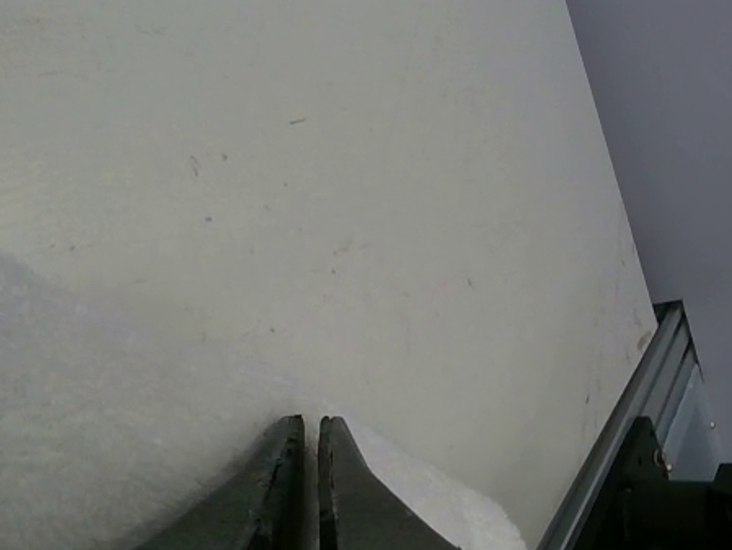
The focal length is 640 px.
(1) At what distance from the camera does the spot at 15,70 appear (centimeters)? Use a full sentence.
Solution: The range from the camera to the spot at 15,70 is 18.9 centimeters.
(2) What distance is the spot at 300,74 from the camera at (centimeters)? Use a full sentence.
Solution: Measured from the camera, the spot at 300,74 is 28.7 centimeters away.
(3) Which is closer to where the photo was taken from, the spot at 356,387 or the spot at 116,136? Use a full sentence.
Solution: Of the two, the spot at 356,387 and the spot at 116,136, the one nearest the camera is the spot at 116,136.
